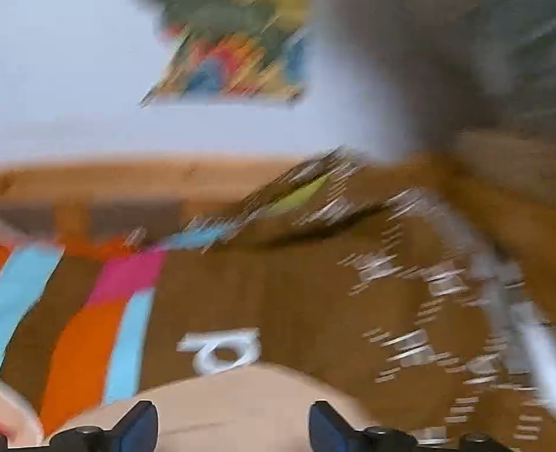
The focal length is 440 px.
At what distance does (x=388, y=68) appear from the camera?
65.2 centimetres

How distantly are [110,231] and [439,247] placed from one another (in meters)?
0.449

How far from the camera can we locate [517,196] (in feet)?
1.454

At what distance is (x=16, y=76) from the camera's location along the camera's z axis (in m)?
0.606

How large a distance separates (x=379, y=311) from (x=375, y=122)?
385mm

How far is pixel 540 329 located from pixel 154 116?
1.884 feet

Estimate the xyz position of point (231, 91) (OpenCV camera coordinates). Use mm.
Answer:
(-66, -204, 647)

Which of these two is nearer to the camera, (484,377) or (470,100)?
(484,377)

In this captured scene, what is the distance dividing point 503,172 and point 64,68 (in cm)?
64.1

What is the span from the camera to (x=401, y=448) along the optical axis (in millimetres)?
80

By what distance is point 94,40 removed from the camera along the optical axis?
61.0 cm

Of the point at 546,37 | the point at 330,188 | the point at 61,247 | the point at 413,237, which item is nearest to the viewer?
the point at 546,37

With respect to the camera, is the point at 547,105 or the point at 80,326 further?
the point at 80,326

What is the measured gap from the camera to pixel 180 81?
637mm

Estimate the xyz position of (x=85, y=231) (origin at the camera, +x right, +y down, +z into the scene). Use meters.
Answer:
(-0.279, 0.002, 0.607)

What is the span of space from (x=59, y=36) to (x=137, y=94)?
0.553 ft

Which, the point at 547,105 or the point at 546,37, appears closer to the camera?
the point at 546,37

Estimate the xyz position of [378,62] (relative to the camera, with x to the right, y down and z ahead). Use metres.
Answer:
(0.158, -0.257, 0.649)

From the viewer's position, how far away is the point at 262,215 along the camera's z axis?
20.81 inches

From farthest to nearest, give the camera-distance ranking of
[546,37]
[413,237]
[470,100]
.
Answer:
1. [470,100]
2. [413,237]
3. [546,37]

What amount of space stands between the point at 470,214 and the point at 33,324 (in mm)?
541

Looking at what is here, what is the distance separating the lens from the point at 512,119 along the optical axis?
441mm

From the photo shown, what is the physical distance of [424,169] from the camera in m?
0.597
